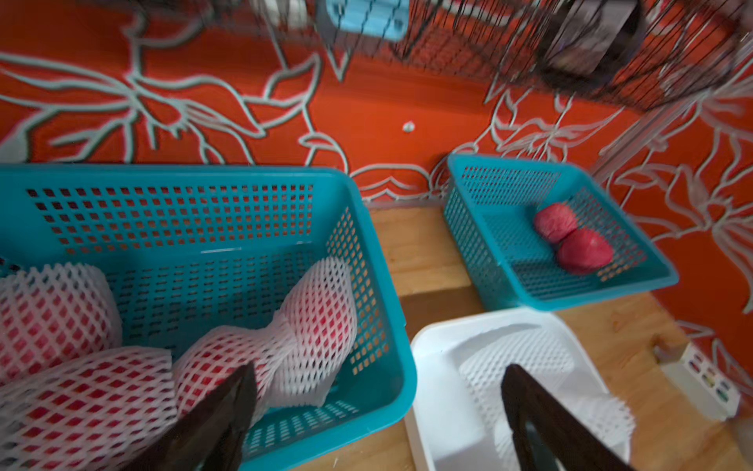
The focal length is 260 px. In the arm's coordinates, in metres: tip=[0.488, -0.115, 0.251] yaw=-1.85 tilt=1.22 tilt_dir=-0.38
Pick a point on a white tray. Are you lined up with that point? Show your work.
White tray: at (451, 439)
Spot straight below the gripper: (332, 430)
Error right in the picture ≈ 0.141 m
Error up in the picture ≈ 0.007 m (measured parallel to the ground, though from here the point appears below the landing spot)
Picture right, in the arm's axes = (cos(yaw), sin(yaw)) = (cos(-1.85), sin(-1.85)) = (-0.276, -0.961)
Picture up, in the arm's axes = (-sin(yaw), cos(yaw)) = (0.961, -0.276)
Move = error right × picture right + error up × picture up = 0.141 × (-0.276, -0.961) + 0.007 × (0.961, -0.276) = (-0.032, -0.137) m
Target = tip + move = (0.488, -0.115) + (-0.032, -0.137) = (0.456, -0.252) m
Length of the move = √((-0.032)² + (-0.137)²) = 0.141 m
Lined up (within 0.02 m)? 0.141 ≥ 0.02, so no
